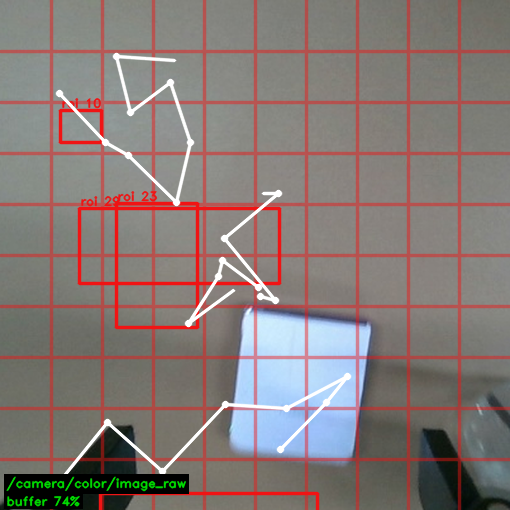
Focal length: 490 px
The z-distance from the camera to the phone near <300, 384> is 28.8 centimetres.
